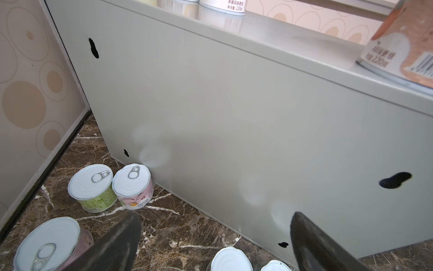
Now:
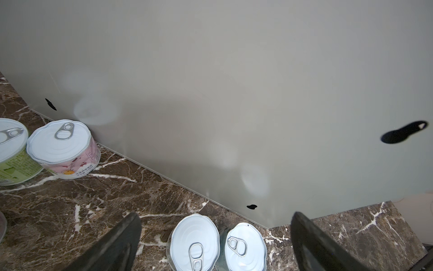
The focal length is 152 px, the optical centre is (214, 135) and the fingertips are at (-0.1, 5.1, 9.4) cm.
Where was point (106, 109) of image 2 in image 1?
[162, 153]
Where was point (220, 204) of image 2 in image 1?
[252, 241]
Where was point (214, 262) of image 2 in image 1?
out of view
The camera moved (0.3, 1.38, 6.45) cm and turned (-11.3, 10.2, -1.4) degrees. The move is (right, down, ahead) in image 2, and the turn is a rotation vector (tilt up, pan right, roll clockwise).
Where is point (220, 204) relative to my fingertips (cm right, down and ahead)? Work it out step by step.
Match in image 1: (252, 241)
Lens distortion: small
With the camera's turn undone = (252, 241) rotated by (11.3, -10.2, 1.4) degrees = (220, 200)
Disparity in y = 200 − 204 = -4 px, too small to triangulate
Depth by eye ≈ 31.5 cm
Right of the camera ≈ 1.2 cm
Down from the camera ≈ 13.4 cm
From the fingertips = (right, down, depth) − fingertips = (1.2, 13.4, 31.5) − (-0.1, 5.1, 9.4) = (1.3, 8.3, 22.1) cm
Between the fingers? no
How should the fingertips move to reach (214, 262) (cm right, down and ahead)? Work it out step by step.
Match in image 1: out of view, so can't triangulate
Depth by eye ≈ 21.7 cm
Right of the camera ≈ -0.1 cm
Down from the camera ≈ 17.0 cm
From the fingertips = (right, down, depth) − fingertips = (-0.1, 17.0, 21.7) − (-0.1, 5.1, 9.4) = (0.0, 11.9, 12.3) cm
Between the fingers? no
